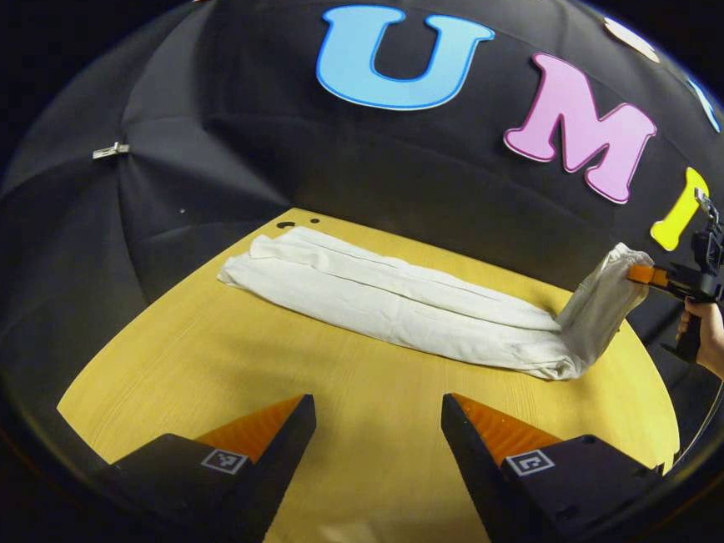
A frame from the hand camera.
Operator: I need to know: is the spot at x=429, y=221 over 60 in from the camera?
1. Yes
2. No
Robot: 2
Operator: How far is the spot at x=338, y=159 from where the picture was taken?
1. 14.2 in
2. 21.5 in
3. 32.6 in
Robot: 2
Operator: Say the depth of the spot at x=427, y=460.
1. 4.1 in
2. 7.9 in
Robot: 2
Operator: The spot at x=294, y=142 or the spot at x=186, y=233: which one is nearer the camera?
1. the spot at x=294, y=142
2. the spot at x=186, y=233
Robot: 1
